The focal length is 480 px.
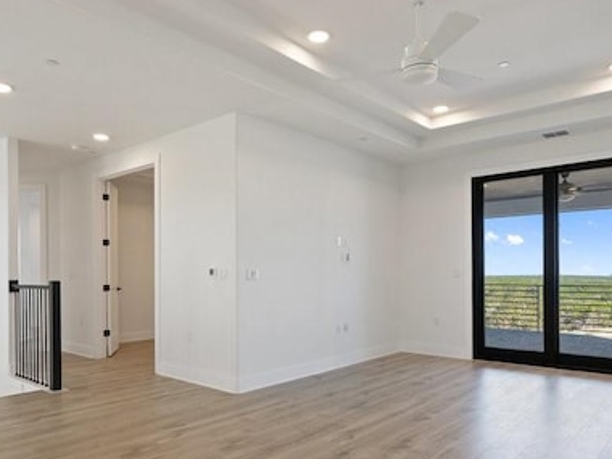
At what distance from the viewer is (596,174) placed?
6063 millimetres

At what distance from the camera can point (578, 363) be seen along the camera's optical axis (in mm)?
5904

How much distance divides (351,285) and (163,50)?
3.87 metres

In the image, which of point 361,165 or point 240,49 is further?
point 361,165

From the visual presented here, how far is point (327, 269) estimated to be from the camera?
6.06m

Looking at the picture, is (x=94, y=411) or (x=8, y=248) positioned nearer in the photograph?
(x=94, y=411)

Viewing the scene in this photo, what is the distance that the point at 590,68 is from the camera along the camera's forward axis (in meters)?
4.92

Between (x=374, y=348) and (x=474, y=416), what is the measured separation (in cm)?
277

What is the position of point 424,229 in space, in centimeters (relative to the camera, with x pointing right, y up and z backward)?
(175, -2, -729)

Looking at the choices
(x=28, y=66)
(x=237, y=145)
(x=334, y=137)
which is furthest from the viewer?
(x=334, y=137)

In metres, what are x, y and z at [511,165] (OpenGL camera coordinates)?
(2.70, 0.83, -6.57)

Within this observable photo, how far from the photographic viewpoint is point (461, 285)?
683 centimetres

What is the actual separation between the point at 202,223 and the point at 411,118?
2.77m

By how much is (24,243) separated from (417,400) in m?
7.94

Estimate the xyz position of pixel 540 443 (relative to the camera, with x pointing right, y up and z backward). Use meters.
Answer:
(1.66, -1.53, -3.37)

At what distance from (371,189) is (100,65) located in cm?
409

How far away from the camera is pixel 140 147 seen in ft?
20.3

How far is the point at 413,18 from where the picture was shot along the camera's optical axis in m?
3.84

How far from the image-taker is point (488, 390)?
4.91m

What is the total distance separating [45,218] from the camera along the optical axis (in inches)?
302

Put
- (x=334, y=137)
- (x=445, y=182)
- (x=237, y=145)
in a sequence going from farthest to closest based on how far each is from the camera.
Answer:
(x=445, y=182), (x=334, y=137), (x=237, y=145)

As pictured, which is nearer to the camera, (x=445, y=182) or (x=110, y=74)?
(x=110, y=74)

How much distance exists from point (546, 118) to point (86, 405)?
5.76 meters
